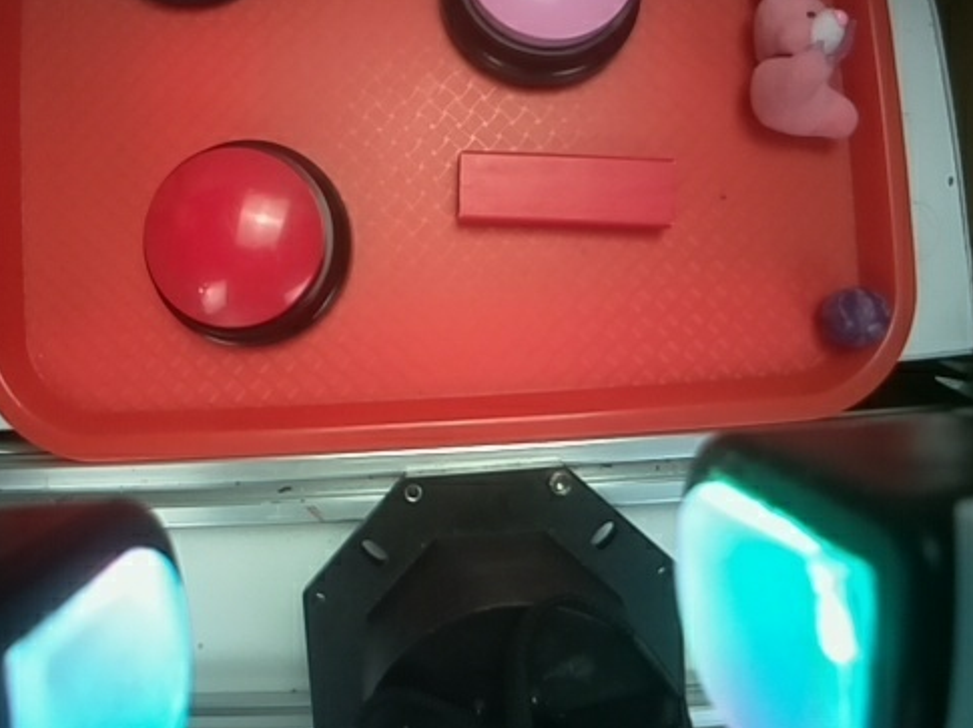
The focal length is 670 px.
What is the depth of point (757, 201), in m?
0.293
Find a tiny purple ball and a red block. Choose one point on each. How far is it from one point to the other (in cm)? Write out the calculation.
Tiny purple ball: pixel (851, 319), depth ≈ 27.6 cm
Red block: pixel (564, 191), depth ≈ 27.8 cm
Gap across the image ≈ 13.5 cm
Depth gap = 27.8 − 27.6 = 0.2 cm
Distance = √(gap across the image² + depth gap²) = √(13.5² + 0.2²) = 13.5 cm
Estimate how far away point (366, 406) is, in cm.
28.2
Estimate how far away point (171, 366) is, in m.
0.284
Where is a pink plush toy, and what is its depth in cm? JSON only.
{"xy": [801, 61], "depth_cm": 26.4}
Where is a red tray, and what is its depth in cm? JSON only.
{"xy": [432, 376], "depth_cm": 28.6}
